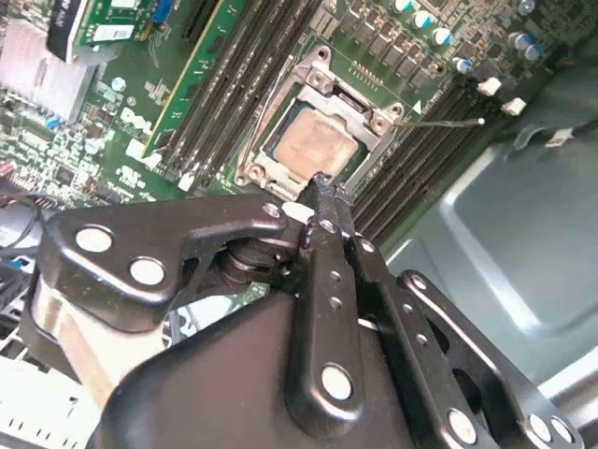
> So how far away from us is the surface at column 382, row 275 in this picture?
Around 4.4 in.
> So how far away from us is the surface at column 246, row 180 in this picture?
Around 9.8 in.
> So how far away from us is the surface at column 392, row 183 in this picture?
Around 9.7 in.
> So how far away from us is the surface at column 452, row 15 in this picture?
Around 7.9 in.
> So how far away from us is the surface at column 521, row 235 in this picture?
Around 7.2 in.
